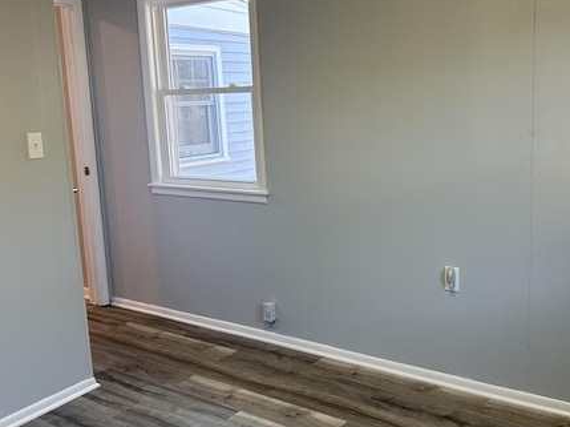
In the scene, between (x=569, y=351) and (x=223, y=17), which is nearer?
(x=569, y=351)

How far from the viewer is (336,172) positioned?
324 cm

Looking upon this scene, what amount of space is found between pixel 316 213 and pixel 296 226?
167 millimetres

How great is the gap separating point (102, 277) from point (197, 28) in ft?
6.33

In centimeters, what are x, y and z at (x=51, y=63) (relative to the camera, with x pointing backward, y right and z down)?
(-295, -111, -71)

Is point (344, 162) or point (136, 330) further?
point (136, 330)

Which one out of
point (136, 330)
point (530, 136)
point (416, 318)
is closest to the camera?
point (530, 136)

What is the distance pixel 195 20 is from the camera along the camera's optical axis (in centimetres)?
377

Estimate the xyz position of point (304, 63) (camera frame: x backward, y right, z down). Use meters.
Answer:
(-3.24, 0.11, -0.80)

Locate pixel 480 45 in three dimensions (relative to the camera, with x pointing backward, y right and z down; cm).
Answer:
(-268, 87, -75)

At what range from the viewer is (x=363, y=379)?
3.20 meters

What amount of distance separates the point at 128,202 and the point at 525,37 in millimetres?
2810

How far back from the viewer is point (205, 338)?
12.7 feet

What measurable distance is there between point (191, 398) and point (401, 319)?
3.74ft

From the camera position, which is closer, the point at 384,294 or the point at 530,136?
the point at 530,136

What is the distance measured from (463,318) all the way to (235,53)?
1979mm

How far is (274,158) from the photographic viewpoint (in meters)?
3.48

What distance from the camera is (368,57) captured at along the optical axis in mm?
3011

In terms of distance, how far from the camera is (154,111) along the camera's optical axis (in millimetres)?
3964

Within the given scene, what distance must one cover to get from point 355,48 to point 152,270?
7.06 feet

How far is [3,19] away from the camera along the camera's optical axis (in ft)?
9.07

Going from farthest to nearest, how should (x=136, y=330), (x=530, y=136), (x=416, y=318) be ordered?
(x=136, y=330)
(x=416, y=318)
(x=530, y=136)

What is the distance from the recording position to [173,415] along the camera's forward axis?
295cm
